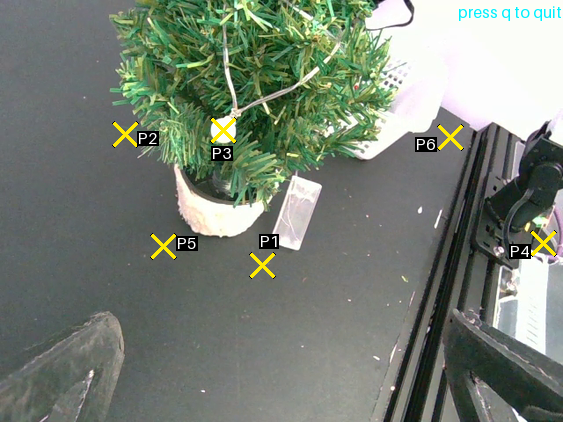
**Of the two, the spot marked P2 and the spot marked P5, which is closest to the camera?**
the spot marked P5

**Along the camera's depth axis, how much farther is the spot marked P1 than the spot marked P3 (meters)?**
0.155 meters farther.

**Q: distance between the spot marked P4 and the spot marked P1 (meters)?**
It's about 0.470 meters.

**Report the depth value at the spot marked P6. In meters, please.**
0.655 meters, roughly.

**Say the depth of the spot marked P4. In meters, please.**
The camera is 0.544 meters from the spot marked P4.

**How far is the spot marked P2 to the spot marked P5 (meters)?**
That's roughly 0.164 meters.

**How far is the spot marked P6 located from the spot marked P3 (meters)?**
That's roughly 0.577 meters.

